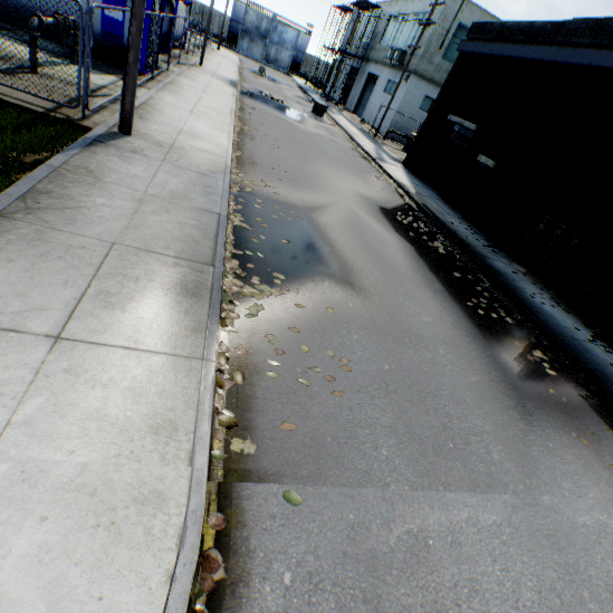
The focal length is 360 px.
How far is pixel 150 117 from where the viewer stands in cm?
980

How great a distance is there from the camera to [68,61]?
11240 mm

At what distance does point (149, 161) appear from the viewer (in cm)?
740

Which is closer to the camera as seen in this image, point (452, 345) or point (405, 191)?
point (452, 345)

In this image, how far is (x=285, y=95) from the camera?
29.1 metres

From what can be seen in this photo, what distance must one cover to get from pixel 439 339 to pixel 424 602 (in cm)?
419

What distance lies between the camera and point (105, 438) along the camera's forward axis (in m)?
2.83

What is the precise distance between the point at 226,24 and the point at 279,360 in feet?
204

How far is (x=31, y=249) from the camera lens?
4125mm

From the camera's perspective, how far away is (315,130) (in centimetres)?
2044

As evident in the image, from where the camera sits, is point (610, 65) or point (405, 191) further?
point (405, 191)

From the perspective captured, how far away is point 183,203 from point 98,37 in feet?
38.4

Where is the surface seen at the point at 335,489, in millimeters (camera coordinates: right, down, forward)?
(275, 1737, 3463)

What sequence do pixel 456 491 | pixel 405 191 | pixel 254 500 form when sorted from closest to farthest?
pixel 254 500 < pixel 456 491 < pixel 405 191

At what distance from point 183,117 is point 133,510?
11648 mm

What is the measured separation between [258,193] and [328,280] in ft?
11.8

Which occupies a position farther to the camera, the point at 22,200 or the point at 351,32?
the point at 351,32

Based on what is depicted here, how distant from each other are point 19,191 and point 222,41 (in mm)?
59858

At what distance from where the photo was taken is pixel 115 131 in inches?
316

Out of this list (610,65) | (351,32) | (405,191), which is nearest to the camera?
(610,65)

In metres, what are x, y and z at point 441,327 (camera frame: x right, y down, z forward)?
(2.60, 0.39, 6.90)

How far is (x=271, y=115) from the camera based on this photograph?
18.8 meters

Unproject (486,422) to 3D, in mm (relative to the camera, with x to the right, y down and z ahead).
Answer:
(2547, 1635, 5134)
